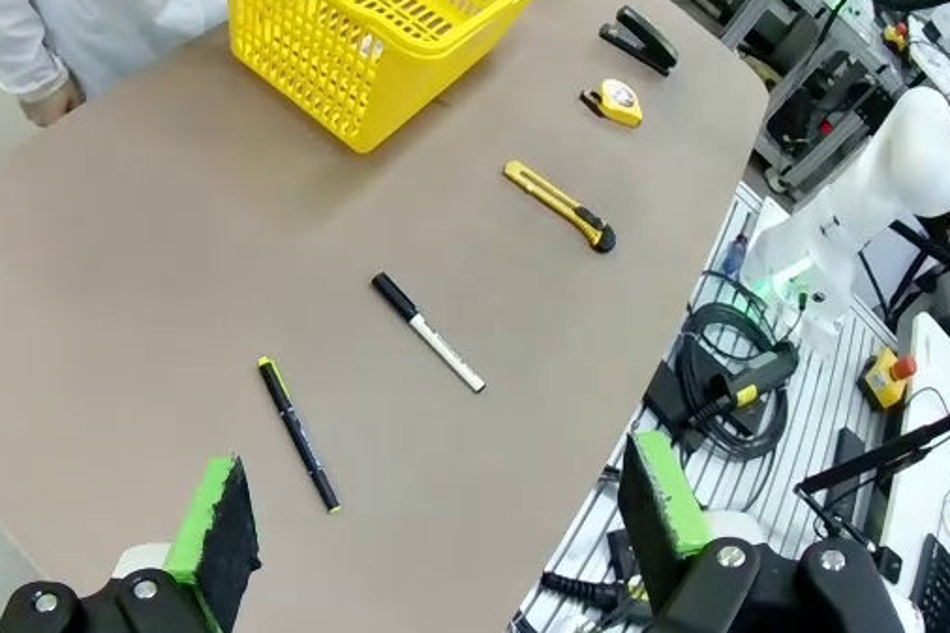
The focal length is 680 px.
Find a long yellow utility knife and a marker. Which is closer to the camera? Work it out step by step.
Long yellow utility knife: pixel (601, 239), depth ≈ 71.1 cm
Marker: pixel (383, 286), depth ≈ 60.2 cm
Depths: 60.2 < 71.1
Closer: marker
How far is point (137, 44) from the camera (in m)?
0.708
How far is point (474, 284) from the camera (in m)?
0.645
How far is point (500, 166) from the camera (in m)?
0.731
